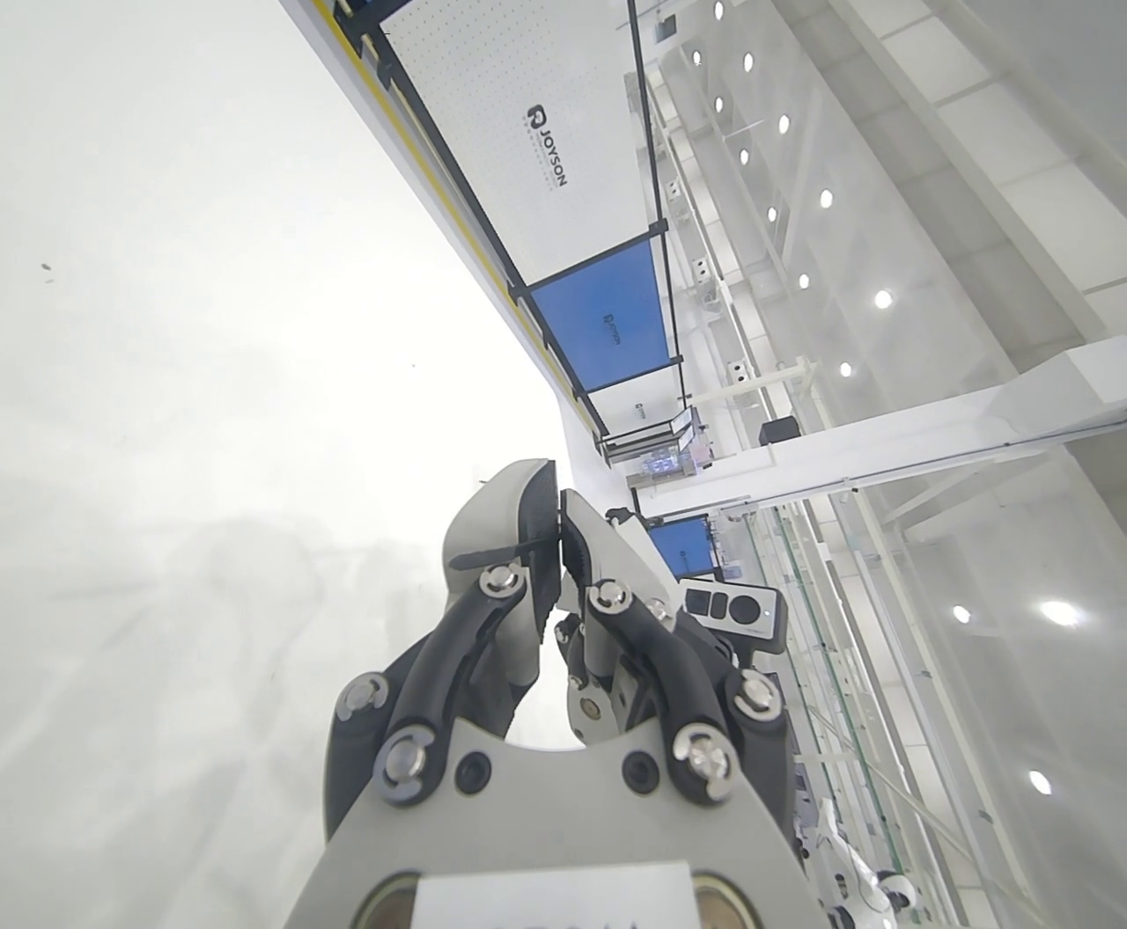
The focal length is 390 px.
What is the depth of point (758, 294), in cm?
505.6
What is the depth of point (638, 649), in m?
0.079
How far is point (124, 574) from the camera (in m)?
0.128
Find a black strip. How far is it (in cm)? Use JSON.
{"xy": [659, 227], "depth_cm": 231.4}
